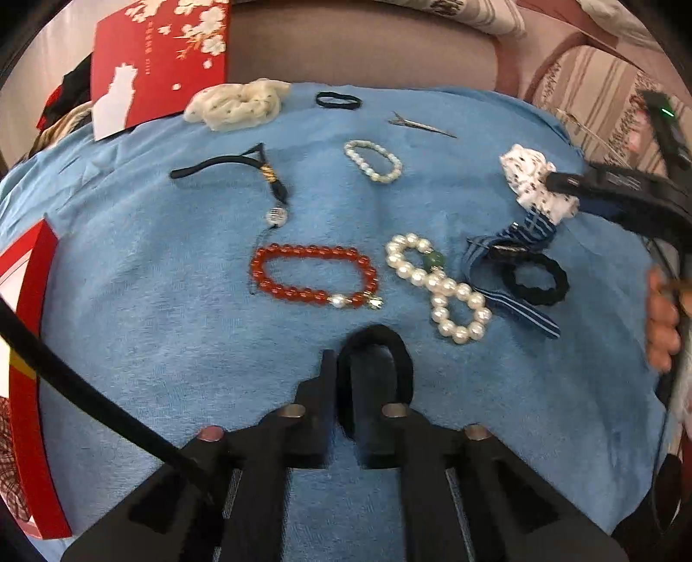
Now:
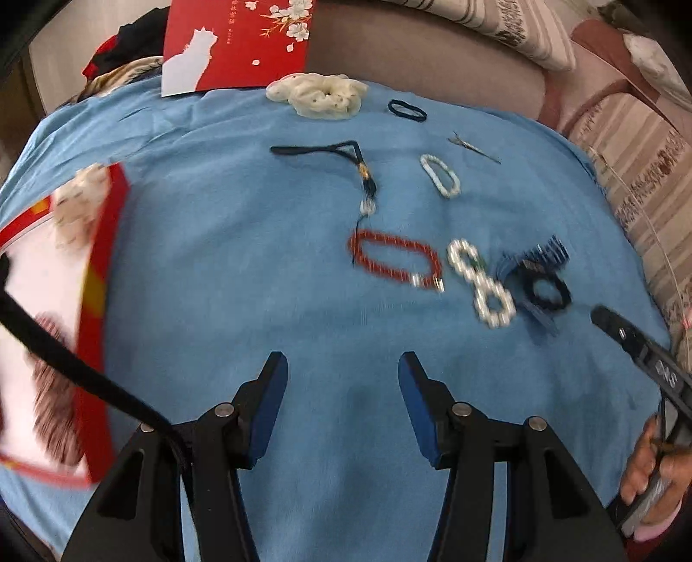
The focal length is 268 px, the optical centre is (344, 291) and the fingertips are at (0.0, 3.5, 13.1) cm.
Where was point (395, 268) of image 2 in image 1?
[308, 289]
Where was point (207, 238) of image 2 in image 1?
[109, 287]
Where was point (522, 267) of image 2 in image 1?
[495, 254]
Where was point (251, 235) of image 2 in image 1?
[146, 277]
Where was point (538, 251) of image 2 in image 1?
[515, 229]
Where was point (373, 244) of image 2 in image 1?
[283, 261]
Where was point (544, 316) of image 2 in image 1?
[535, 314]
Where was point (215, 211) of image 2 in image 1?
[117, 254]
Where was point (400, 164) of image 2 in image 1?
[322, 159]
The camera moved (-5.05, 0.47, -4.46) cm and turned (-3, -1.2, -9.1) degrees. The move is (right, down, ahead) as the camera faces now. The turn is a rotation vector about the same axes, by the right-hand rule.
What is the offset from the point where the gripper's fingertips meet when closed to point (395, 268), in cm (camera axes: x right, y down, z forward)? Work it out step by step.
Same point in image 1: (308, 289)
Lens distortion: small
With the camera's turn undone = (308, 289) rotated by (3, 1.2, 9.1) degrees = (315, 270)
Disparity in x = 315 - 395 = -80 px
Pixels from centre = 315 - 344 = -29 px
Depth = (focal length * move right - pixels from centre * move ahead) / disparity = (268 * (-5.05) - (-29) * (-4.46)) / (-80) = (-1353.4 - 129.34) / (-80) = -1482.74 / (-80) = 18.5 cm
Right of the camera = (x - centre x) * depth / focal length = (395 - 344) * 18.5 / 268 = 3.5 cm
Down from the camera = (y - centre y) * depth / focal length = (268 - 291) * 18.5 / 268 = -1.6 cm
From the fingertips = (right, down, depth) - fingertips = (3.5, -1.6, 18.5) - (0.0, 3.5, 13.1) = (3.5, -5.1, 5.4) cm
Is that point where the fingertips would close? no
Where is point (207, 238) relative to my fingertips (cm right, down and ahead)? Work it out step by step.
Same point in image 1: (109, 287)
Lens distortion: too large to triangulate
Estimated depth ≈ 17.1 cm
Right of the camera ≈ -9.8 cm
Down from the camera ≈ -3.7 cm
From the fingertips = (right, down, depth) - fingertips = (-9.8, -3.7, 17.1) - (0.0, 3.5, 13.1) = (-9.8, -7.2, 4.0) cm
Is that point where the fingertips would close? no
